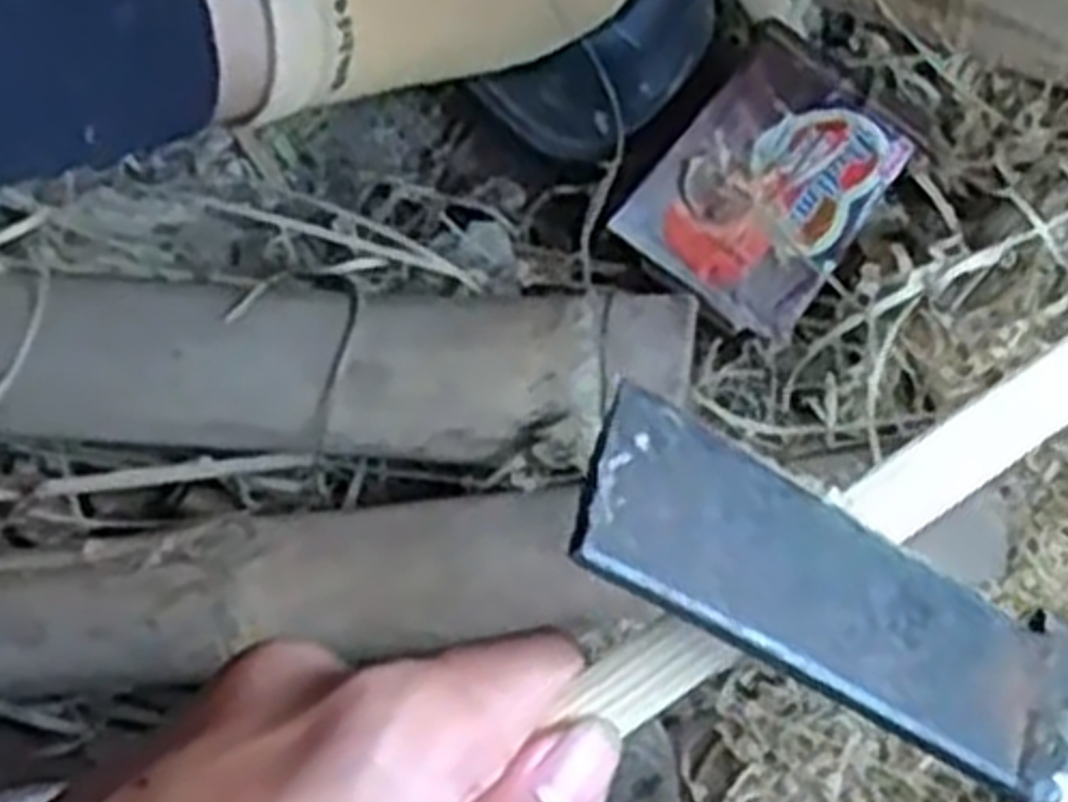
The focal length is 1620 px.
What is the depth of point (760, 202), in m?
0.520
